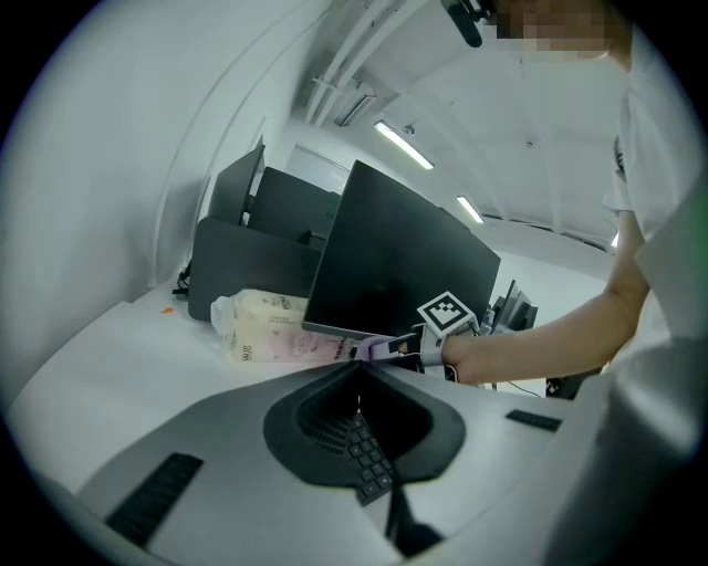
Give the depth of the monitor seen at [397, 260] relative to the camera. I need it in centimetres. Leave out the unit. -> 32
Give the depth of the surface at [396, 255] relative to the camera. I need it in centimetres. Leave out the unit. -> 32
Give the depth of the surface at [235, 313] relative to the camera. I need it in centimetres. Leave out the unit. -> 27
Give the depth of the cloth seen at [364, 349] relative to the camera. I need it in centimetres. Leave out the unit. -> 27
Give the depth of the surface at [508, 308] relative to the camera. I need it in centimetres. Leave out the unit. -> 71
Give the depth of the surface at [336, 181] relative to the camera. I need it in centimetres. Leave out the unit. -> 253
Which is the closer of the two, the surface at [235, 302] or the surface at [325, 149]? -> surface at [235, 302]
